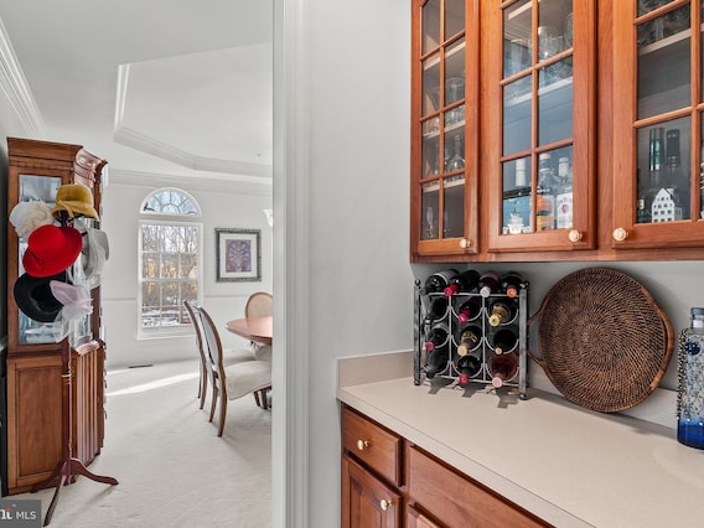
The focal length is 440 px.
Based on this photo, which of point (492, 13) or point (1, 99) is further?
point (1, 99)

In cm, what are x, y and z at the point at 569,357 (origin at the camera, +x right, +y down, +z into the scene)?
(72, 31, 143)

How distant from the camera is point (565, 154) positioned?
1.17 metres

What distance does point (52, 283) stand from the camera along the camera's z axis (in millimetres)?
2317

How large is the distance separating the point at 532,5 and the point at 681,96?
1.75 feet

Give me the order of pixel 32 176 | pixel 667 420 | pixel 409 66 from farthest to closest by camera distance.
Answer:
pixel 32 176 > pixel 409 66 > pixel 667 420

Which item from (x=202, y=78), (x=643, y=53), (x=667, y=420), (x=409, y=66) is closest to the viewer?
(x=643, y=53)

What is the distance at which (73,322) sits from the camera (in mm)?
2491

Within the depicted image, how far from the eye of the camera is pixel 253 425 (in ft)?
12.0

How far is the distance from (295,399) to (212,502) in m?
1.48

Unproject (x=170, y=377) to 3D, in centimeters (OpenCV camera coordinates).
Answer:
(-215, 134, 518)

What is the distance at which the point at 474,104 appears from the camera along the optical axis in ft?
4.64

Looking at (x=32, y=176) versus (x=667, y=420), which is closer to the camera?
(x=667, y=420)

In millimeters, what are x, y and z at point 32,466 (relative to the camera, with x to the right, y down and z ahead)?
(-1918, 1217, 2622)

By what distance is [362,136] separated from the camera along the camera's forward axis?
1612 millimetres

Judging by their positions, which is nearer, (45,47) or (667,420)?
(667,420)

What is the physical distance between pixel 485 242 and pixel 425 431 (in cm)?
61

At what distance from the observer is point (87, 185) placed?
294 centimetres

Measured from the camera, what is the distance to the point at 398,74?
1.69 meters

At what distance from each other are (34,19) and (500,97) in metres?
2.34

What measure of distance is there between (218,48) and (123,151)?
288cm

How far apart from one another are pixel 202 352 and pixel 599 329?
11.4 ft

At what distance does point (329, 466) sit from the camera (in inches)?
61.2
